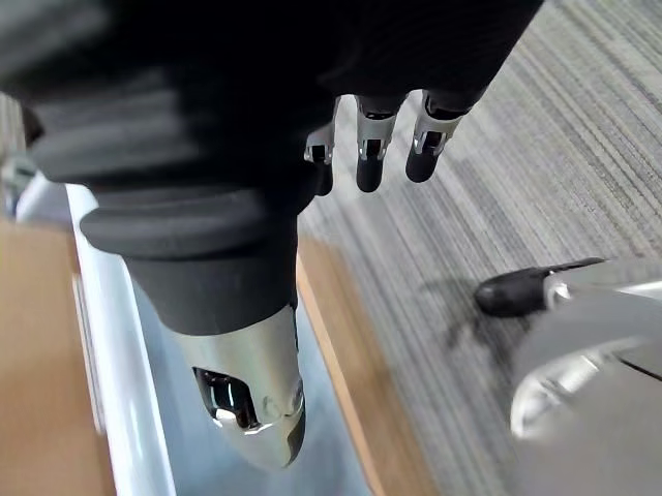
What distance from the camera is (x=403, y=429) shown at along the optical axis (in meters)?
0.583

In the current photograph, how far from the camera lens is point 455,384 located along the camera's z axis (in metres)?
0.573

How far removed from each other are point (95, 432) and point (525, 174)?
2.274ft

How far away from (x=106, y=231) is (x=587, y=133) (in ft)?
2.368

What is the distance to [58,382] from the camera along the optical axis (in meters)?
0.217

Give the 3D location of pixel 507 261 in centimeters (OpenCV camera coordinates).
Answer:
(33.0, 0.5, 56.4)

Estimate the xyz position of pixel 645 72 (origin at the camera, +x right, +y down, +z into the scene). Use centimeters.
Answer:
(54.1, -31.4, 50.8)

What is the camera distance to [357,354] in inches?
22.81

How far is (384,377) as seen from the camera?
2.006ft

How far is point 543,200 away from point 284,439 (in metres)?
0.634

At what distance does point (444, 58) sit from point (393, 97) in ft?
0.209

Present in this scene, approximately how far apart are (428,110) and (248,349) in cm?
11.7

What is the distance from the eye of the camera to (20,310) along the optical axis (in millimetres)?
224

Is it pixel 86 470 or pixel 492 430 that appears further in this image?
pixel 492 430

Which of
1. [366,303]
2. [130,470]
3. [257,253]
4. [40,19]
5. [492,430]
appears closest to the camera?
[40,19]

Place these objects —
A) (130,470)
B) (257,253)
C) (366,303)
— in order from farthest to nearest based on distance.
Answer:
(366,303) > (130,470) > (257,253)

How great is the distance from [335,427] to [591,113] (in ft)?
2.220

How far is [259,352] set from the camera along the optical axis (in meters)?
0.068

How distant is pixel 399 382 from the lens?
61.9 centimetres

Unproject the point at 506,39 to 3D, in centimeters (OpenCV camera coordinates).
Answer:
(3.6, -4.3, 6.1)

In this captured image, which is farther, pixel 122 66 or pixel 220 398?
pixel 220 398

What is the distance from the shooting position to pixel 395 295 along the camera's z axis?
0.646 meters

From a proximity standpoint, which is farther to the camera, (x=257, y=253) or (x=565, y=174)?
(x=565, y=174)
